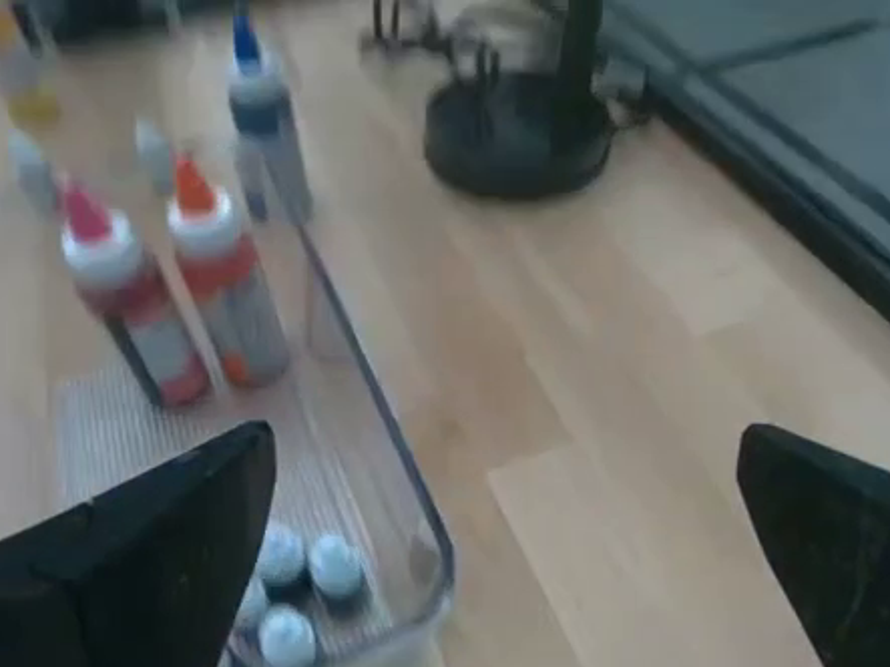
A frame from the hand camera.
Checking: how far is the small red-capped food coloring bottle at <123, 288> from my camera right now? Report lengths in centimeters. Format: JSON
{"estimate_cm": 26.6}
For the small red-capped food coloring bottle at <123, 288>, what's the left/right correction for the gripper? Report lengths in centimeters. Format: JSON Positive means right.
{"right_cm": -14.2}
